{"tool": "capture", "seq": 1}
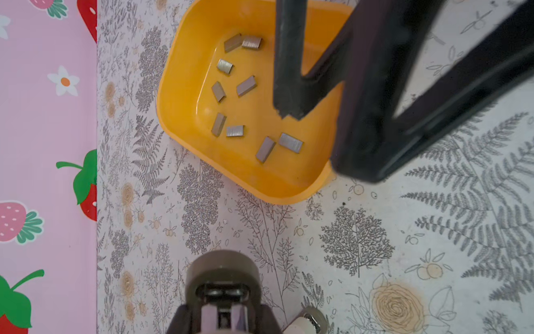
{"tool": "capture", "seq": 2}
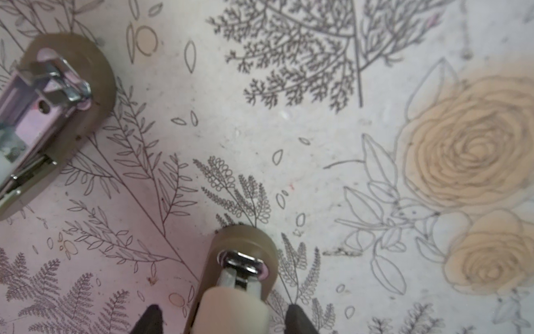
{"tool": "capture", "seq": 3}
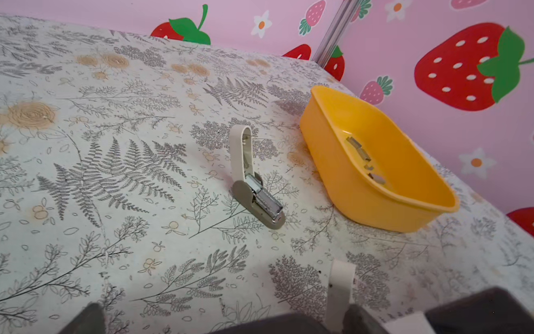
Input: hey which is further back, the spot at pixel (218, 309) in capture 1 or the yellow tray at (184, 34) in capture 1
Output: The yellow tray at (184, 34) in capture 1 is farther.
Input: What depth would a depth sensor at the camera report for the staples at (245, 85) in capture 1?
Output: About 33.9 cm from the camera.
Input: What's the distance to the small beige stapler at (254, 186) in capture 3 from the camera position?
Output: Maybe 29.9 cm.
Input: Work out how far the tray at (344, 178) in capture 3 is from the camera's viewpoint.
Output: That's 35.5 cm.
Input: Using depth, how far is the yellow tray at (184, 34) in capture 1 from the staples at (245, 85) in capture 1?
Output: Roughly 9.9 cm in a straight line.
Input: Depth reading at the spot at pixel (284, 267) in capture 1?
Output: About 30.7 cm.
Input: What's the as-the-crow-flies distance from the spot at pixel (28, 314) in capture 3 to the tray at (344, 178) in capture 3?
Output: ~32.5 cm
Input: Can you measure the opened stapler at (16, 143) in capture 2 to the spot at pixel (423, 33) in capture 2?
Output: Somewhere around 11.8 cm.
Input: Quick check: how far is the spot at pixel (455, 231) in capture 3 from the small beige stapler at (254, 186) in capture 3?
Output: Straight line: 36.2 cm.
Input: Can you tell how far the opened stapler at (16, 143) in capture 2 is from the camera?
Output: About 7.2 cm from the camera.
